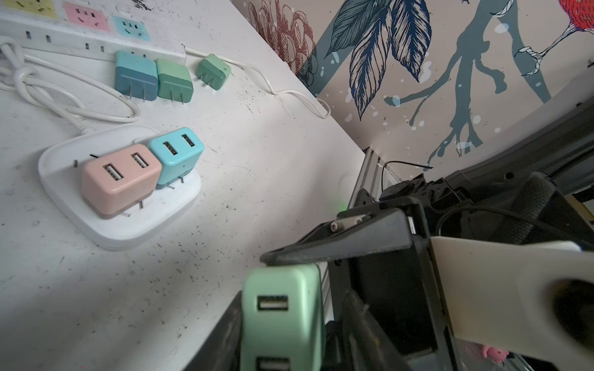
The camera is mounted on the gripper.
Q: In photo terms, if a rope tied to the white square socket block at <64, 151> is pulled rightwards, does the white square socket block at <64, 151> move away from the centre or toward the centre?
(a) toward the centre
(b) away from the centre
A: a
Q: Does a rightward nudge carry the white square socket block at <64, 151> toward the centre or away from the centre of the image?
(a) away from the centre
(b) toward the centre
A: b
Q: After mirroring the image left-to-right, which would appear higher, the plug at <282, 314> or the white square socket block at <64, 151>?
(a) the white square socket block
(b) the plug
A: a
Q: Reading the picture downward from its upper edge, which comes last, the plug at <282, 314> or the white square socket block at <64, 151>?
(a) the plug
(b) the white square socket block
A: a
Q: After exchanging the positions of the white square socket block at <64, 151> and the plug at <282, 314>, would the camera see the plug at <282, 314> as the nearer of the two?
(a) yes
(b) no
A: b
